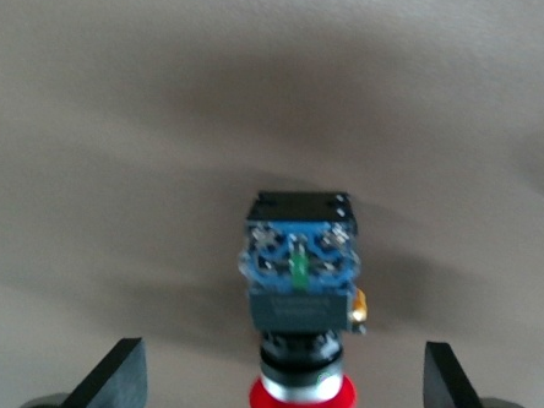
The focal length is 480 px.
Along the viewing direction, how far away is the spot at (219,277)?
About 18.3 cm.

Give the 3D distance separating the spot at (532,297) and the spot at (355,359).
Approximately 7.2 cm.

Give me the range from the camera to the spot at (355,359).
Roughly 19.0 cm from the viewpoint.

